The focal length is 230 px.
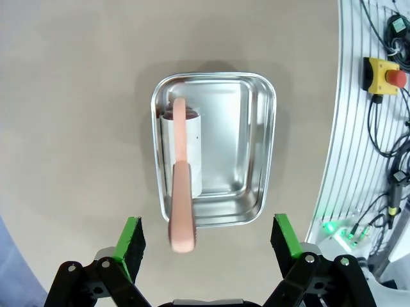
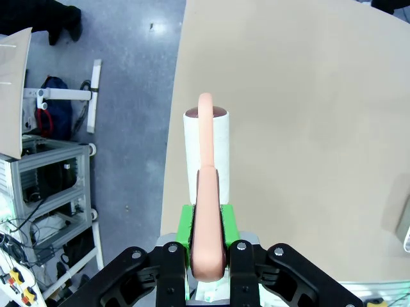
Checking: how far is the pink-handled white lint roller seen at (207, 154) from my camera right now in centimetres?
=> Its depth is about 18.1 centimetres.
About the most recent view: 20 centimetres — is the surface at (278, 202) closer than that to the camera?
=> No
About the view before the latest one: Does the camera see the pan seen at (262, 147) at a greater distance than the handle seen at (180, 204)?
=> Yes
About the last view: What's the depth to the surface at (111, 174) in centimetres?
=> Somewhere near 150.0 centimetres.
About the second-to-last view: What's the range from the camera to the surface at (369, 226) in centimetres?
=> Estimated at 53.1 centimetres.
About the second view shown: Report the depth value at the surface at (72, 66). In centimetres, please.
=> It's 143.7 centimetres away.
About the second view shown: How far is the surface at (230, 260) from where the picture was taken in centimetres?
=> It's 9.9 centimetres away.
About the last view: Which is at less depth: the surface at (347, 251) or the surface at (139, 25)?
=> The surface at (347, 251), it seems.
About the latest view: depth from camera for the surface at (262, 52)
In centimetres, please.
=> Close to 38.1 centimetres.
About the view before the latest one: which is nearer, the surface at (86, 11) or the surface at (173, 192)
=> The surface at (173, 192) is closer to the camera.
